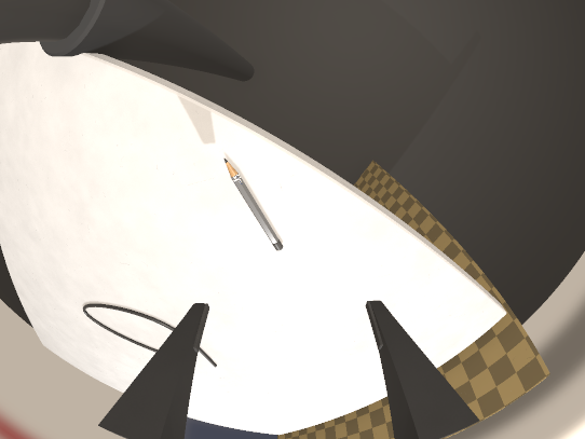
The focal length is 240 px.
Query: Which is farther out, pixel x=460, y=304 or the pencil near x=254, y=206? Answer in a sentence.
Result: Checking pixel x=460, y=304 against the pencil near x=254, y=206, the farther from the camera turns out to be pixel x=460, y=304.
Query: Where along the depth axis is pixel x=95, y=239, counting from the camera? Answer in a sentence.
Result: The estimated depth of pixel x=95, y=239 from the camera is 8.0 in.
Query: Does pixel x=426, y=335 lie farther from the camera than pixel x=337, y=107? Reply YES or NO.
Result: NO
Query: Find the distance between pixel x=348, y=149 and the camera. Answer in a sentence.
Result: By my estimate, pixel x=348, y=149 is 43.1 in from the camera.
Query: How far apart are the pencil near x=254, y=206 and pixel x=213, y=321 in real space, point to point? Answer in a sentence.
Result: Taking depth into account, the pencil near x=254, y=206 and pixel x=213, y=321 are 6.7 in apart.
